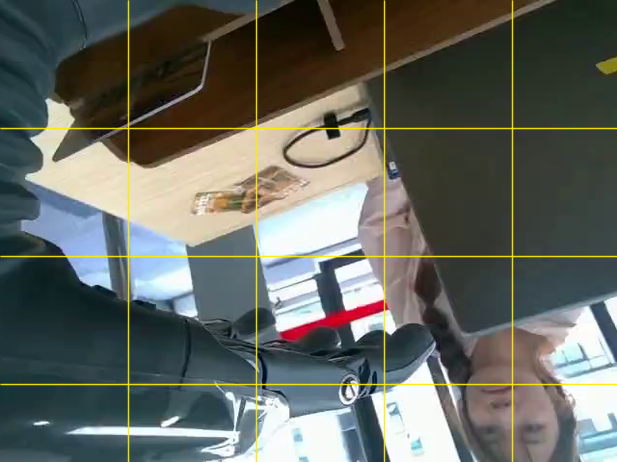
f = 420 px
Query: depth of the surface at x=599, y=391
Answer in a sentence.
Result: The depth is 2.71 m.
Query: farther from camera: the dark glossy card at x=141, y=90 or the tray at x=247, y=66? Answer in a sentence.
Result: That would be the tray.
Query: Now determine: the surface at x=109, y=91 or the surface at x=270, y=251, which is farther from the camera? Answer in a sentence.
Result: My answer is the surface at x=270, y=251.
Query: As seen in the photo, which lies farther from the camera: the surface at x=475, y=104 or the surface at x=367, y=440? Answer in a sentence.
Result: The surface at x=367, y=440 is further.
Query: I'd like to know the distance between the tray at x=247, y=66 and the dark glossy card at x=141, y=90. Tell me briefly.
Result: About 0.05 m, straight-line.
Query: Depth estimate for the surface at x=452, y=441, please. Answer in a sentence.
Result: That's 2.96 m.
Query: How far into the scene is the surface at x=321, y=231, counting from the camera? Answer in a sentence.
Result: I'd estimate 3.01 m.
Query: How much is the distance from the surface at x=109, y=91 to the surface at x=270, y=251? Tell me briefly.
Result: Straight line: 2.98 m.
